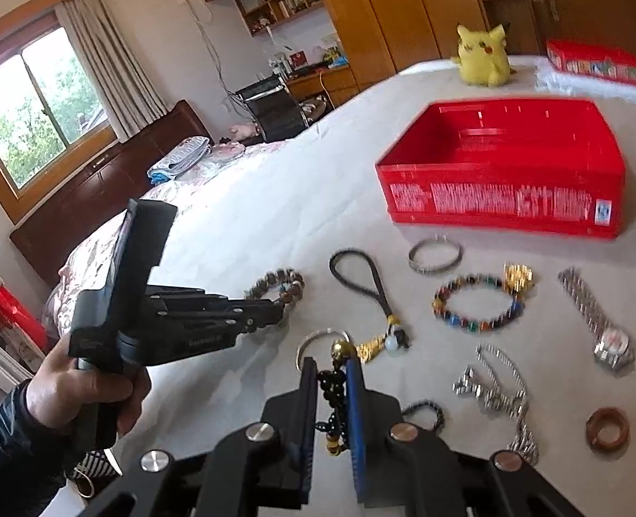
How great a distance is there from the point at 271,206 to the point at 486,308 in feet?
1.212

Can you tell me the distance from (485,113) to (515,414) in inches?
16.31

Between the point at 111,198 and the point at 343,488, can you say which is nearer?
the point at 343,488

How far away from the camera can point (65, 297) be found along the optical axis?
159.5 cm

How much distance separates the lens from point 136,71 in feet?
6.971

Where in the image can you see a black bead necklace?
(338, 408)

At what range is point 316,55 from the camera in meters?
3.006

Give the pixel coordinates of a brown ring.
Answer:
(592, 429)

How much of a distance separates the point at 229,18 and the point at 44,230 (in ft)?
8.568

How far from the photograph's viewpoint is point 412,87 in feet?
2.690

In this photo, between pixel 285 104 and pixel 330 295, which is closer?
pixel 330 295

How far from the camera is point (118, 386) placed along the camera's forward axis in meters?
0.192

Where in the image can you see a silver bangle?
[435,256]

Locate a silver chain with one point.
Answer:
[496,393]

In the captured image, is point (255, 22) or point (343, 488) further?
point (255, 22)

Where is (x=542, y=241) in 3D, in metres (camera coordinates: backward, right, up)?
(-0.254, 0.199, 0.019)

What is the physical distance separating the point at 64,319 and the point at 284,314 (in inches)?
68.65

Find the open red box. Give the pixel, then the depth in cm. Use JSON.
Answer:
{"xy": [496, 200], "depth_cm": 27.2}

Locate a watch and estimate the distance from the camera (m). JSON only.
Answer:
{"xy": [612, 346], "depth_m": 0.151}

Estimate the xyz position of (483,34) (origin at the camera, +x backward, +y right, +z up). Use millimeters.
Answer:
(-584, 367, 525)

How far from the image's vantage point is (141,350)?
186 millimetres

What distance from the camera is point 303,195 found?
1.654ft

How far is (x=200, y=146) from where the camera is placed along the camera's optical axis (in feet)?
7.459
